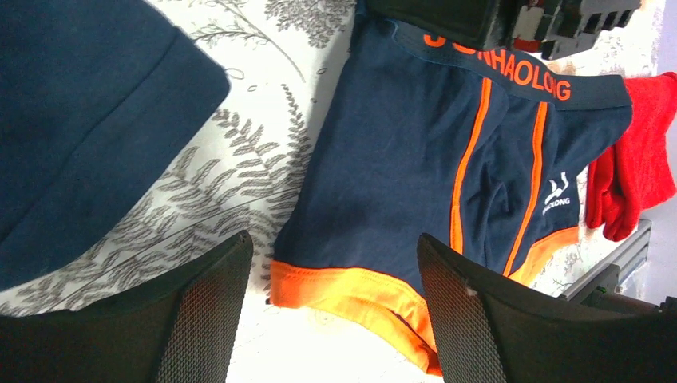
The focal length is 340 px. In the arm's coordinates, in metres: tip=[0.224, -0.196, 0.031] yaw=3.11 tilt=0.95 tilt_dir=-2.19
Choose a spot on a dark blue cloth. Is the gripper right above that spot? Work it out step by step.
Dark blue cloth: pixel (113, 89)
Going straight down, the gripper lands at: (322, 234)
Offset right in the picture ≈ -0.077 m
Offset up in the picture ≈ 0.056 m
Picture right, in the arm's axes = (cos(yaw), sin(yaw)) = (cos(3.11), sin(3.11)) = (-1.000, 0.032)
Picture up, in the arm's axes = (-sin(yaw), cos(yaw)) = (-0.032, -1.000)
Move = offset right × picture right + offset up × picture up = -0.077 × (-1.000, 0.032) + 0.056 × (-0.032, -1.000) = (0.075, -0.058) m
Target = tip + move = (0.224, -0.196) + (0.075, -0.058) = (0.299, -0.254) m
Length of the move = √(0.075² + (-0.058)²) = 0.095 m
Lined up (within 0.02 m)? 0.095 ≥ 0.02, so no
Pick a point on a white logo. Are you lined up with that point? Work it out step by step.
White logo: pixel (558, 191)
Going straight down, the gripper lands at: (322, 234)
Offset right in the picture ≈ 0.265 m
Offset up in the picture ≈ 0.001 m
Picture right, in the arm's axes = (cos(yaw), sin(yaw)) = (cos(3.11), sin(3.11)) = (-1.000, 0.032)
Picture up, in the arm's axes = (-sin(yaw), cos(yaw)) = (-0.032, -1.000)
Move = offset right × picture right + offset up × picture up = 0.265 × (-1.000, 0.032) + 0.001 × (-0.032, -1.000) = (-0.265, 0.007) m
Target = tip + move = (0.224, -0.196) + (-0.265, 0.007) = (-0.041, -0.189) m
Length of the move = √((-0.265)² + 0.007²) = 0.265 m
Lined up (within 0.02 m)? 0.265 ≥ 0.02, so no
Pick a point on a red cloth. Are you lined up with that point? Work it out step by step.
Red cloth: pixel (631, 183)
Going straight down, the gripper lands at: (322, 234)
Offset right in the picture ≈ 0.407 m
Offset up in the picture ≈ 0.003 m
Picture right, in the arm's axes = (cos(yaw), sin(yaw)) = (cos(3.11), sin(3.11)) = (-1.000, 0.032)
Picture up, in the arm's axes = (-sin(yaw), cos(yaw)) = (-0.032, -1.000)
Move = offset right × picture right + offset up × picture up = 0.407 × (-1.000, 0.032) + 0.003 × (-0.032, -1.000) = (-0.407, 0.010) m
Target = tip + move = (0.224, -0.196) + (-0.407, 0.010) = (-0.183, -0.186) m
Length of the move = √((-0.407)² + 0.010²) = 0.407 m
Lined up (within 0.02 m)? 0.407 ≥ 0.02, so no
